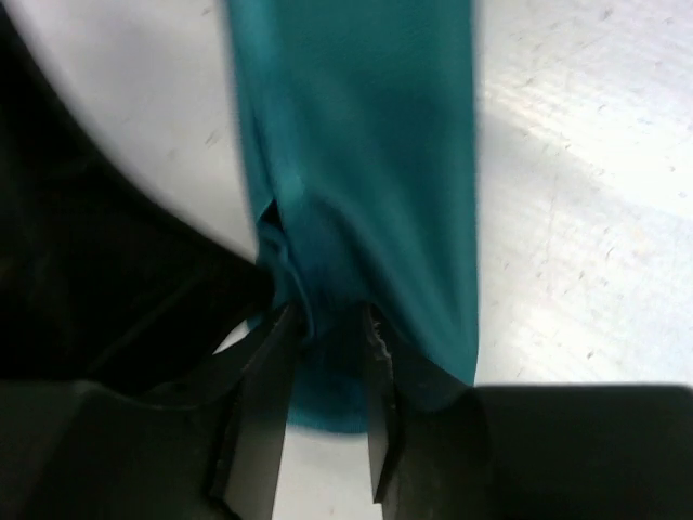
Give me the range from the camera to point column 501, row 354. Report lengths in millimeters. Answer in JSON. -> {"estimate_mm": 158}
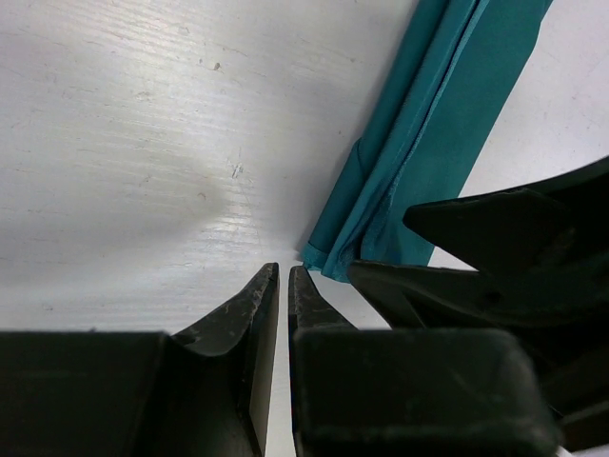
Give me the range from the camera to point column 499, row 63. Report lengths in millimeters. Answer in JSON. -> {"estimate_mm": 214}
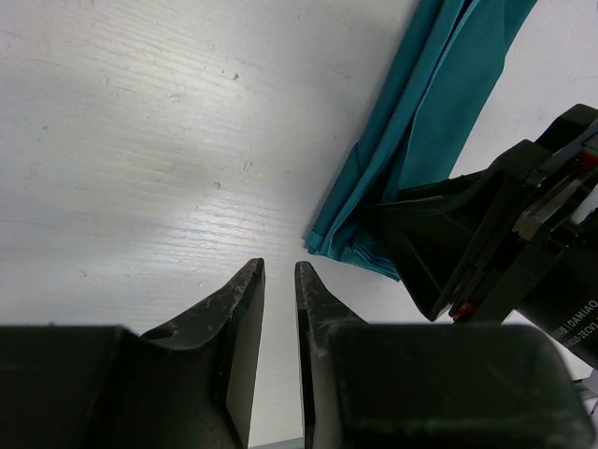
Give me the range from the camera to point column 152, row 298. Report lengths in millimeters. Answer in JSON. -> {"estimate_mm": 199}
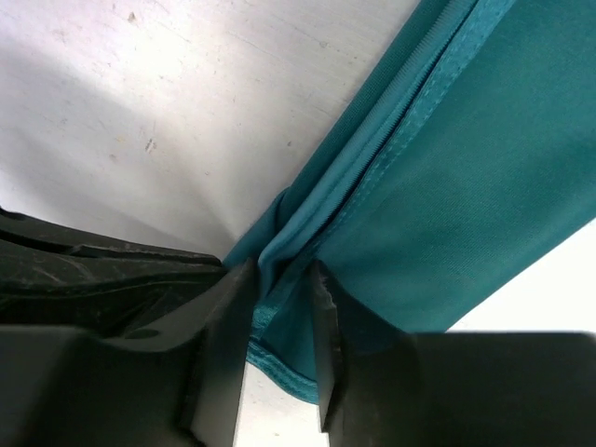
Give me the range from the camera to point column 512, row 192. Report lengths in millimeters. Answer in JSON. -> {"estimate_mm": 116}
